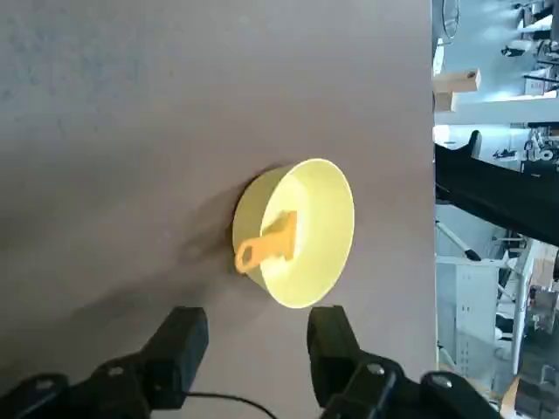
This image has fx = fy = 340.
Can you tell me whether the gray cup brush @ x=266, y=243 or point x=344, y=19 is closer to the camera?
the gray cup brush @ x=266, y=243

